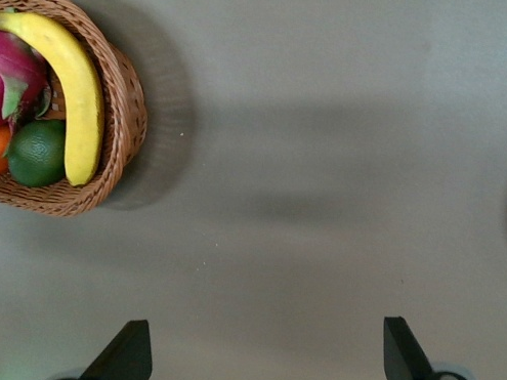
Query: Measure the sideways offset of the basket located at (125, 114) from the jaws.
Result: 15.2 centimetres to the left
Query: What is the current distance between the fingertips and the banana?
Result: 39.0 centimetres
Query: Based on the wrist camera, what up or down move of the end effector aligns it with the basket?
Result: 10.0 centimetres up
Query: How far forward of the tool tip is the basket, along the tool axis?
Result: 23.8 centimetres
